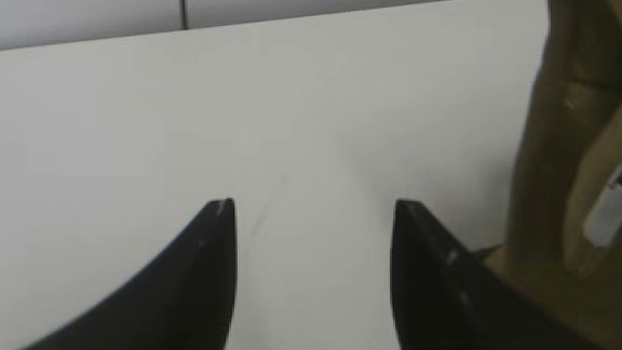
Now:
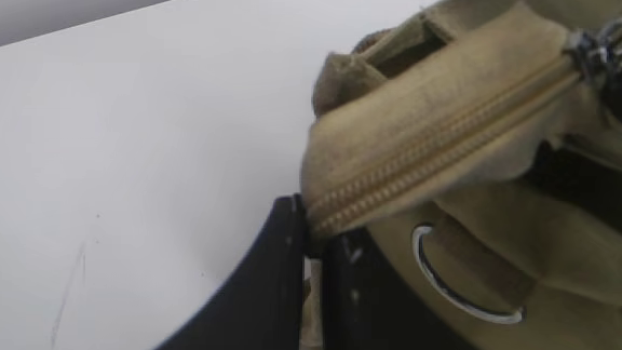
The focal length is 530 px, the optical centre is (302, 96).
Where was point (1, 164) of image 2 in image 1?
[253, 99]
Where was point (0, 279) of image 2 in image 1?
[242, 174]
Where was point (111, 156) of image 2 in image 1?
[336, 110]
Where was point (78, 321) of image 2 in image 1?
[295, 217]
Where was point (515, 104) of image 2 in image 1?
out of view
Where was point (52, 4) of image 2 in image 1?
out of view
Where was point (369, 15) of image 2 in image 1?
hidden
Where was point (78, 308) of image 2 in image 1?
[297, 209]
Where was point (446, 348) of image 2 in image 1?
on the gripper
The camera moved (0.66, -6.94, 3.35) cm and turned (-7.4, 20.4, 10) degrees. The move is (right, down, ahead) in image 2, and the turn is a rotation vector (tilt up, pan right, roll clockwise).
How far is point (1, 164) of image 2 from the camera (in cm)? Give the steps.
Match in image 1: (253, 99)
Lens distortion: small
Without the rotation = (253, 99) rotated by (7.4, -20.4, -10) degrees = (42, 54)
Parallax in y = 54 − 164 = -110 px
Pixels from centre = 54 − 96 = -42 px
Depth = (focal length × move down − pixels from centre × move ahead) / parallax = (530 × (-6.94) − (-42) × 3.35) / (-110) = (-3678.2 − (-140.7)) / (-110) = -3537.5 / (-110) = 32.2 cm
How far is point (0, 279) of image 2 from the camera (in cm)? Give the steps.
Match in image 1: (242, 174)
Lens distortion: small
Without the rotation = (242, 174) rotated by (7.4, -20.4, -10) degrees = (47, 137)
Parallax in y = 137 − 279 = -142 px
Pixels from centre = 137 − 96 = 41 px
Depth = (focal length × move down − pixels from centre × move ahead) / parallax = (530 × (-6.94) − 41 × 3.35) / (-142) = (-3678.2 − 137.35) / (-142) = -3815.55 / (-142) = 26.9 cm
